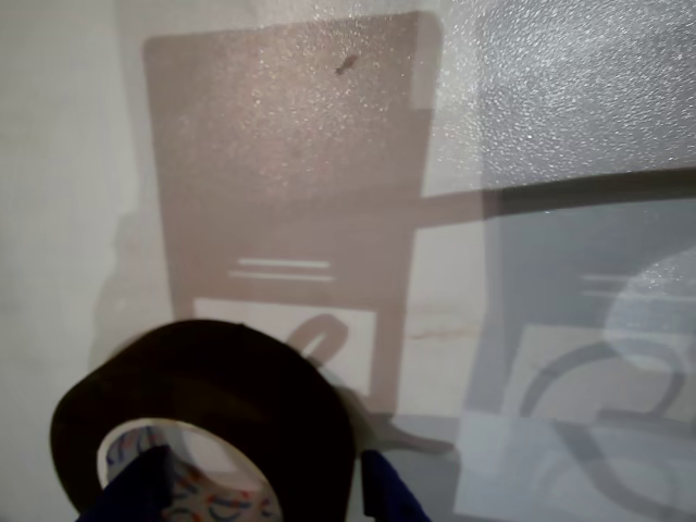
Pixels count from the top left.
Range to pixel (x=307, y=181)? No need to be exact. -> Depth: 8 centimeters.
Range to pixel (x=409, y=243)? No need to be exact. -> Depth: 8 centimeters.
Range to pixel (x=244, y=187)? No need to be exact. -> Depth: 9 centimeters.
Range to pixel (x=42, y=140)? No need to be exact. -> Depth: 9 centimeters.
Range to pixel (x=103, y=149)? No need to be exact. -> Depth: 9 centimeters.
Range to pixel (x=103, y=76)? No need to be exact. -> Depth: 8 centimeters.
